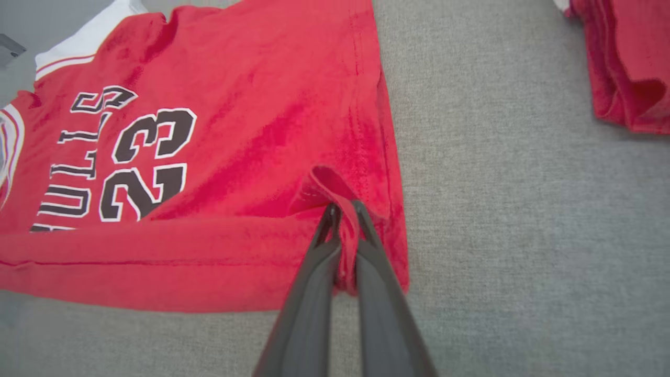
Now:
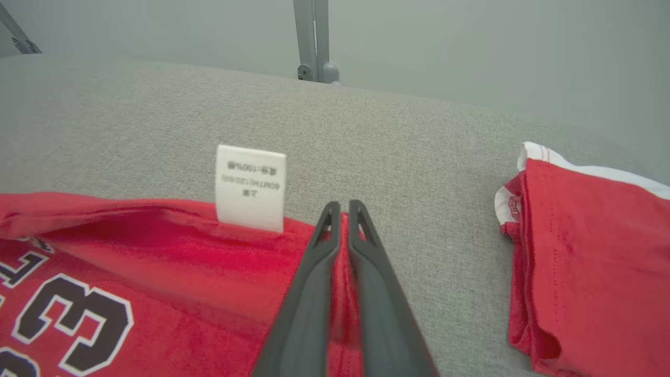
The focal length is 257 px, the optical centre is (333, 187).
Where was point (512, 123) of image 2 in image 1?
out of view
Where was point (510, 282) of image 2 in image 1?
[586, 64]
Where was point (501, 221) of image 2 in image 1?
[563, 7]
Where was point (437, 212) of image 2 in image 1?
[485, 20]
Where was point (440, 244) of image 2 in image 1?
[497, 49]
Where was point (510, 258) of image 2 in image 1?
[582, 42]
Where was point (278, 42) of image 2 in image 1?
out of view
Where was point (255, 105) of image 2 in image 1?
out of view
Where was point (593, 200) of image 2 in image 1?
out of view
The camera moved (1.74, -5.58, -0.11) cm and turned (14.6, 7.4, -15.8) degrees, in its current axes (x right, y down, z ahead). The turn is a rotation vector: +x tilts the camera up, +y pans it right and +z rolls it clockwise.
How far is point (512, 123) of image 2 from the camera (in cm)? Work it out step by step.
Match in image 1: out of view, so can't triangulate
Depth by eye ≈ 28.1 cm
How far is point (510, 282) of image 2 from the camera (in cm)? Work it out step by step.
Match in image 1: (586, 64)
Lens distortion: too large to triangulate
Depth by eye ≈ 16.9 cm
